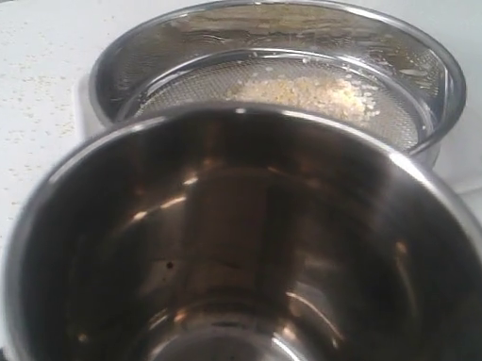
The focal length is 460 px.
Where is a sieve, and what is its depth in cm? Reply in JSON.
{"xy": [353, 65], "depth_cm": 33.6}
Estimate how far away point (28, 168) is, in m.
0.287
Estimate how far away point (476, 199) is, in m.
0.268
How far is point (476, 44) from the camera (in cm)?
39.2
